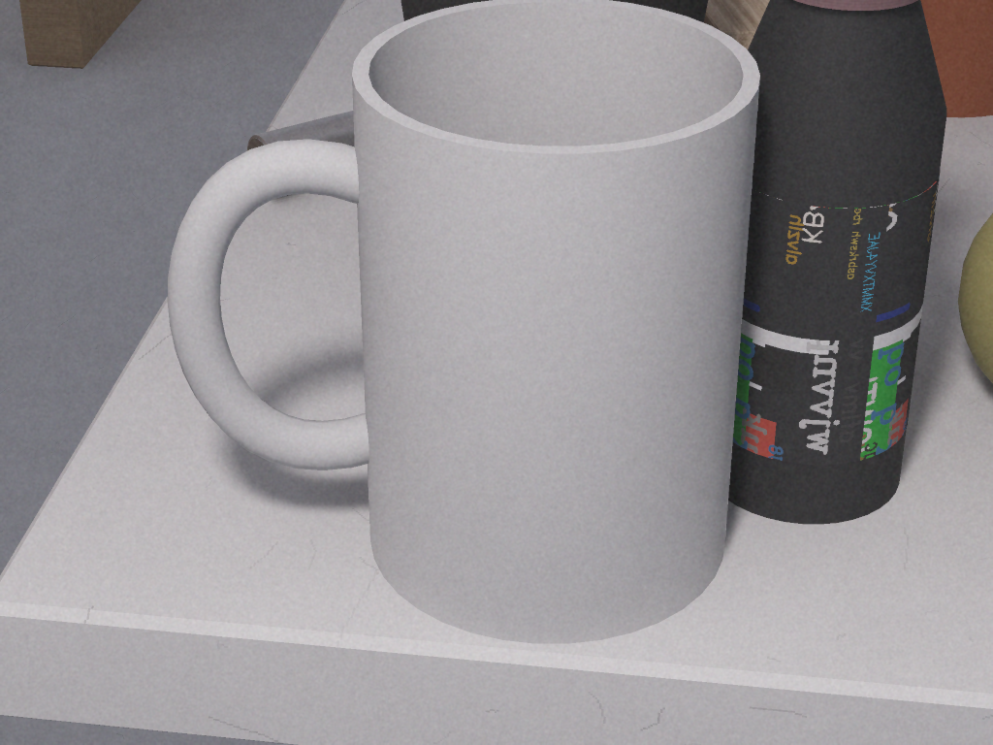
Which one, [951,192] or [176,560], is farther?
[951,192]

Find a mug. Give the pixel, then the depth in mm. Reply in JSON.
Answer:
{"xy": [521, 308], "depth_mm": 340}

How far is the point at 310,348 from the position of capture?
47.3 cm

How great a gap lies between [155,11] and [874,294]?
2.720 meters

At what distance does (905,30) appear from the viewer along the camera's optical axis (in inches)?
14.37

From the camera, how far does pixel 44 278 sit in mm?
2250

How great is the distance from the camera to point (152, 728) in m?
0.397

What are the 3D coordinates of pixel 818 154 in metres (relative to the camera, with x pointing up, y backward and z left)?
(0.041, -0.368, -0.061)

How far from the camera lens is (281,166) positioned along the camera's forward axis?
0.356 m

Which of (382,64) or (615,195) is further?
(382,64)

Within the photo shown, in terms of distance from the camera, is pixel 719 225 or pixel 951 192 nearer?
pixel 719 225

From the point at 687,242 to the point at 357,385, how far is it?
0.450 feet

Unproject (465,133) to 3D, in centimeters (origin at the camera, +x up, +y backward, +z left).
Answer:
(4.8, -39.4, 0.6)

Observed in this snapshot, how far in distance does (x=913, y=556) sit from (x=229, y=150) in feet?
7.272

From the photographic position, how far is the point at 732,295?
36.0cm

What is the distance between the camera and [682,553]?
1.241ft

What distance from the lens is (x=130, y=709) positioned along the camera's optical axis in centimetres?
39.6

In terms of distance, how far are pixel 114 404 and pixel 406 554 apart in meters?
0.102
